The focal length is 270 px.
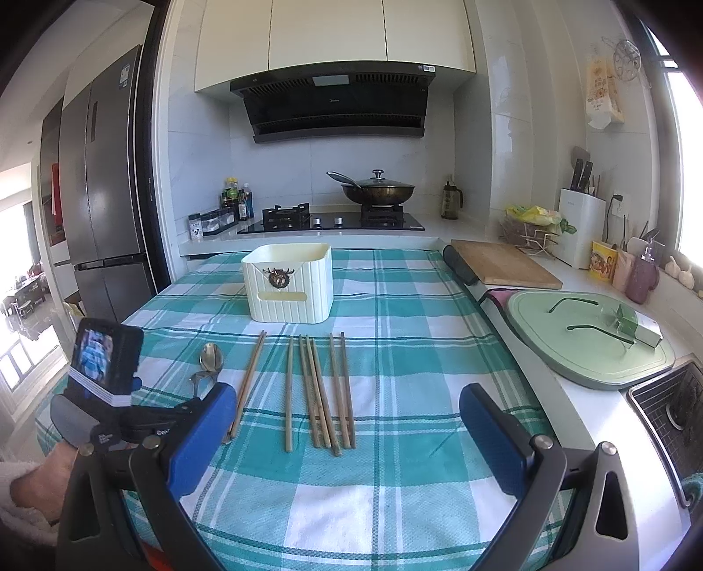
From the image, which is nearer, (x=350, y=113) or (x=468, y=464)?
(x=468, y=464)

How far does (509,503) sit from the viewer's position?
7.03 inches

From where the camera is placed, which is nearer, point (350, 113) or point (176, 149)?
point (176, 149)

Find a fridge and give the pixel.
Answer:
(101, 185)

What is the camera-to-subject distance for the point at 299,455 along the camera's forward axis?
262mm

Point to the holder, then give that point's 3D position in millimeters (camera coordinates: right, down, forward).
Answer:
[290, 281], at (-101, -40, 475)

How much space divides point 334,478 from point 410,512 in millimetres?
85

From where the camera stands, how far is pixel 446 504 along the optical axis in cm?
19.6

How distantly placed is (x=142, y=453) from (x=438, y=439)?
11.67 inches

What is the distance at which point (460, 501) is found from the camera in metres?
0.196

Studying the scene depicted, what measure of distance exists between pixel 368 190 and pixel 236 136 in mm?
931

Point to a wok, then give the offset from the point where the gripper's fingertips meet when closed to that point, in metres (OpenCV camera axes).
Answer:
(378, 191), offset (0.124, -0.480, 0.871)

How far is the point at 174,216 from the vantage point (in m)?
0.909

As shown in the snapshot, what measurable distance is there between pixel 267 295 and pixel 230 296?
202 mm

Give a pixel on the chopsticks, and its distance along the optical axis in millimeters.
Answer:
(319, 391), 349 millimeters

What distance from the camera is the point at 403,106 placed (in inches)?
39.90

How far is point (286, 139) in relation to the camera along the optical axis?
4.136 ft

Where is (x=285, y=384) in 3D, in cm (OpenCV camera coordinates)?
(-8.7, 11.5, 36.4)

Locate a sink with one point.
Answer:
(672, 409)

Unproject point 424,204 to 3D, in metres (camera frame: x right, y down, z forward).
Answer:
(0.424, -0.544, 1.373)

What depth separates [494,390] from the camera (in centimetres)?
33.0

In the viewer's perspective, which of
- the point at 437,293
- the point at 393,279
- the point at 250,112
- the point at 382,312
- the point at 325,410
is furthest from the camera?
the point at 250,112

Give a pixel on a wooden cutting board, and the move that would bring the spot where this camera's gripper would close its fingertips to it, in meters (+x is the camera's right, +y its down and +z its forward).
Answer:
[505,264], offset (0.386, -0.133, 0.442)
